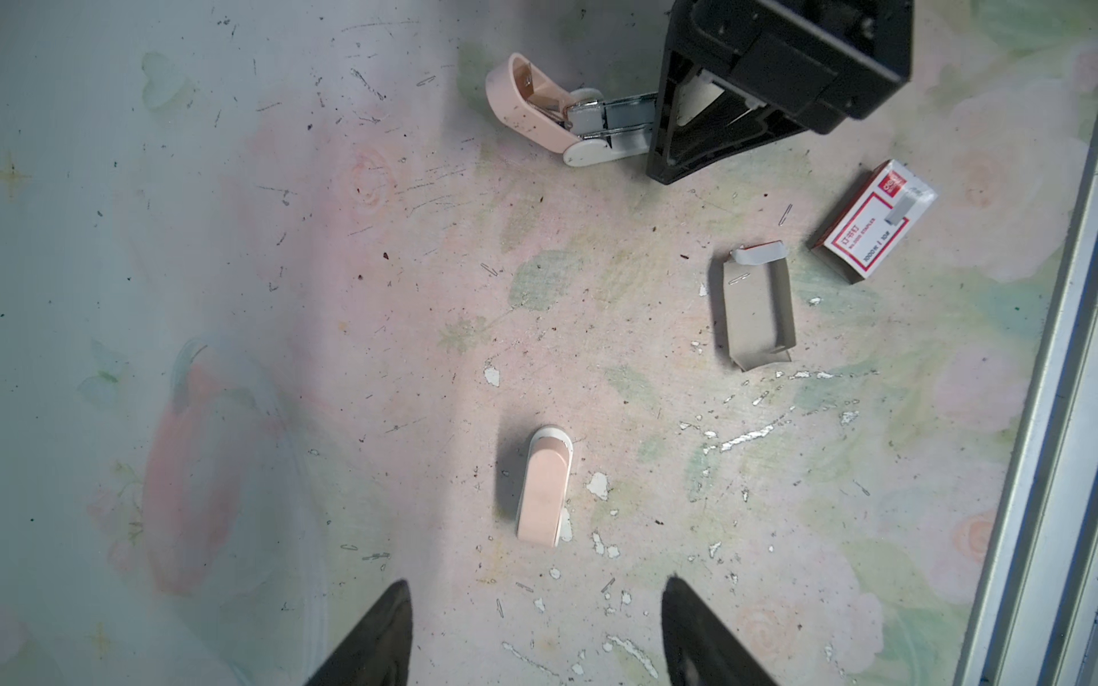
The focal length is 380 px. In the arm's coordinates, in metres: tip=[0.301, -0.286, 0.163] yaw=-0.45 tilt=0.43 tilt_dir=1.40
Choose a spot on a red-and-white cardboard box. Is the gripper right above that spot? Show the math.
Red-and-white cardboard box: pixel (898, 196)
Where the gripper would land: (559, 449)
Error right in the image ≈ 0.180 m
Error up in the image ≈ 0.131 m
Image right, in the arm's axes = (cos(yaw), sin(yaw)) = (cos(-0.45), sin(-0.45)) = (0.900, -0.435)
Image up, in the arm's axes = (-sin(yaw), cos(yaw)) = (0.435, 0.900)
Move = error right × image right + error up × image up = 0.180 × (0.900, -0.435) + 0.131 × (0.435, 0.900) = (0.219, 0.040) m
Target = tip + move = (0.301, -0.286) + (0.219, 0.040) = (0.520, -0.246) m
Distance to move = √(0.219² + 0.040²) = 0.223 m
Lined up (within 0.02 m)? 0.223 ≥ 0.02, so no
